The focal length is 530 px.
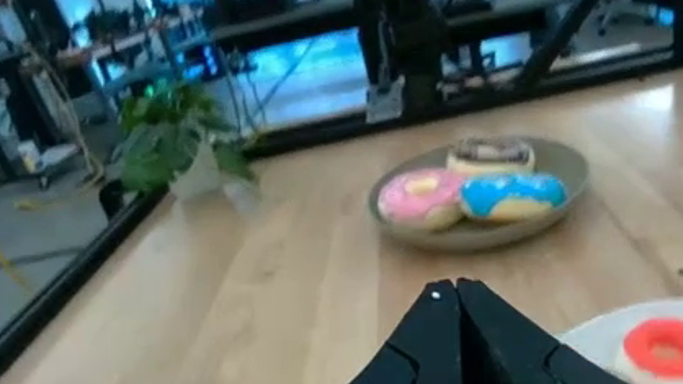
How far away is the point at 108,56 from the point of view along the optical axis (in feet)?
12.80

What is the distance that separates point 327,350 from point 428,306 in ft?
0.91

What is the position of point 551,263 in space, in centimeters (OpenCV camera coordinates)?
(15.1, 5.2, 36.5)

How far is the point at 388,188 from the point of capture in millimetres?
472

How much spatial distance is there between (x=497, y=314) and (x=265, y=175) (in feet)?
2.04

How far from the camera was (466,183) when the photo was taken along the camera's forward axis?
1.350ft

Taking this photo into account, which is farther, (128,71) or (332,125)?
(128,71)

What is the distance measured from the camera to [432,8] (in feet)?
2.18

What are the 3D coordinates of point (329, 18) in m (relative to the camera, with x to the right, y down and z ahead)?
(-0.023, -0.380, 1.176)

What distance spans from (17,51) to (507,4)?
3.64m

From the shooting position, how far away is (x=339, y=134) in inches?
28.85

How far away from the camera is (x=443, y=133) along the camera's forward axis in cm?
66.2

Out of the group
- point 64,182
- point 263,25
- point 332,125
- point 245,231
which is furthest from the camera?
point 64,182

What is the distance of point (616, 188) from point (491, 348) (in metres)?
0.42

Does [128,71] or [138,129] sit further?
[128,71]

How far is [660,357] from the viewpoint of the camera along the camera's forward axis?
0.24 metres

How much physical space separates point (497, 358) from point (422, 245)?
0.34 m

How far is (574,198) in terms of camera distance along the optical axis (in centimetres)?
39.0

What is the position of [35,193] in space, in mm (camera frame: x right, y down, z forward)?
(-2041, 14, 3776)

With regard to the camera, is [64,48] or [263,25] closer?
[263,25]

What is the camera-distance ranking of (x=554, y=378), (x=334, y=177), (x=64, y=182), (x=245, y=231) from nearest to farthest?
1. (x=554, y=378)
2. (x=245, y=231)
3. (x=334, y=177)
4. (x=64, y=182)

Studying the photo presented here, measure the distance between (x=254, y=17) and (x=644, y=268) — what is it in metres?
1.05

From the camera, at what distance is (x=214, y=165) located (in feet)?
2.15
